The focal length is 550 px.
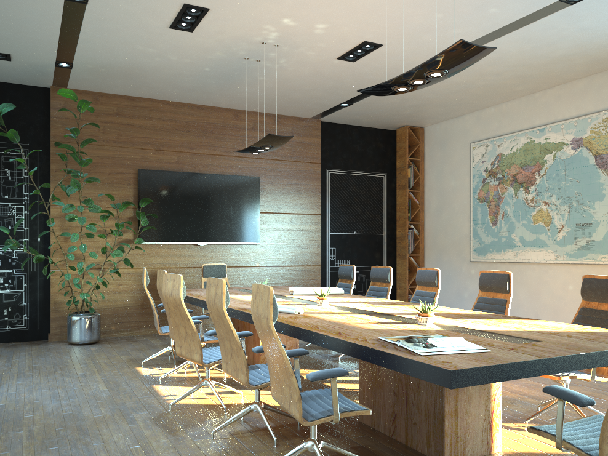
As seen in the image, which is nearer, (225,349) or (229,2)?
(225,349)

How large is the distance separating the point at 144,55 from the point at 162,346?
3.79 meters

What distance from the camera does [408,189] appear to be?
10.4m

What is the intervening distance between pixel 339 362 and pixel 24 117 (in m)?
5.70

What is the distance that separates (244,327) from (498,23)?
4.37 metres

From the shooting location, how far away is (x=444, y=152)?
1016cm

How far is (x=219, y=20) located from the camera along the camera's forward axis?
18.9ft

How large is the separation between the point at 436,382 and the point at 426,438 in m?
1.24

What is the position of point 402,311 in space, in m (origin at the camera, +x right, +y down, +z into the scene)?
(0.84, 0.71, 4.62)

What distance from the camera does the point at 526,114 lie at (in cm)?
849

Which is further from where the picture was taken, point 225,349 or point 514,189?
point 514,189

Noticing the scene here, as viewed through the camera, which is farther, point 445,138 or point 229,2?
point 445,138

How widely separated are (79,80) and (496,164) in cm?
653

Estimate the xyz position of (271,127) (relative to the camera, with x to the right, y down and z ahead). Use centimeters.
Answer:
(-58, -176, 961)

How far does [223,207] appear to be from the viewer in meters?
9.09

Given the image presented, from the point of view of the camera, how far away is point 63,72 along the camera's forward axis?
24.5 ft

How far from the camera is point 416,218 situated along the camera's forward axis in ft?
34.9

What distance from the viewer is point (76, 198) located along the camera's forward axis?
814 centimetres

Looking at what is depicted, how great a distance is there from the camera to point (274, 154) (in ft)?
31.6

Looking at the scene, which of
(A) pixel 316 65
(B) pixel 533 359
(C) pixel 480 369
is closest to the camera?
(C) pixel 480 369

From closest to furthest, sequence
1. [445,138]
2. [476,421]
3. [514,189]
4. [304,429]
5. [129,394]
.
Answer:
[476,421] → [304,429] → [129,394] → [514,189] → [445,138]

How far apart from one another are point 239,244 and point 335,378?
6480 mm

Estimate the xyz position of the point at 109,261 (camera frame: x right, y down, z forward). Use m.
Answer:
(-2.96, 0.52, 8.32)
